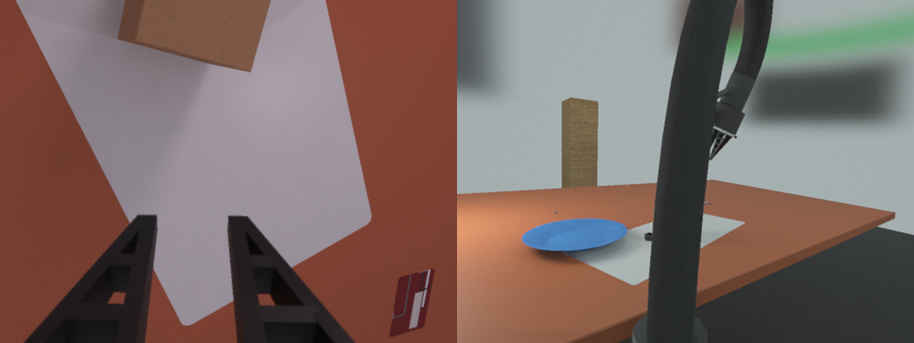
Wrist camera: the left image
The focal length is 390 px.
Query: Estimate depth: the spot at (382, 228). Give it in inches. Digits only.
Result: 17.5
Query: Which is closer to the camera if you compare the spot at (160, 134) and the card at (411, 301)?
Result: spot at (160, 134)
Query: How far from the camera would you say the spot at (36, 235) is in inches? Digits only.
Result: 11.7
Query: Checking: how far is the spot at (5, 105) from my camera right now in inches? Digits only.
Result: 10.1
